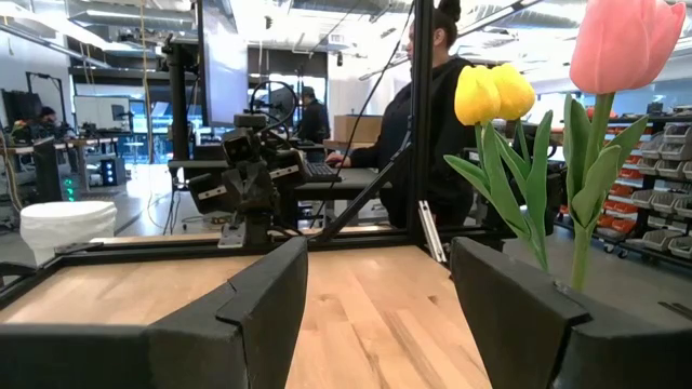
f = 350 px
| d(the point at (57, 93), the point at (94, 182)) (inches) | 55.7 |
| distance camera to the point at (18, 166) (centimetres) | 355.7 |
